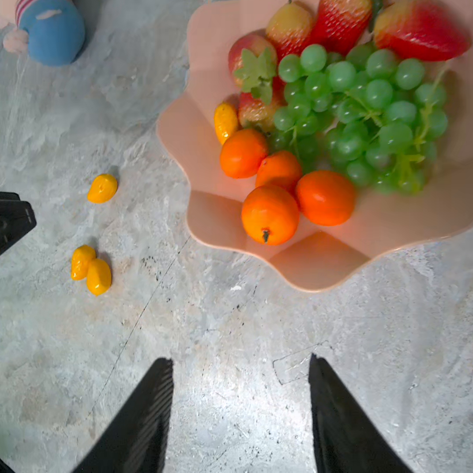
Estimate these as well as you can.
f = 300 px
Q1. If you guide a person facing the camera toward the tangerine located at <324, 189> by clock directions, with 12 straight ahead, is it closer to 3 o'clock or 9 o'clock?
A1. 9 o'clock

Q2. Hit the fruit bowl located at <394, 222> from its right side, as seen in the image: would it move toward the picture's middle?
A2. yes

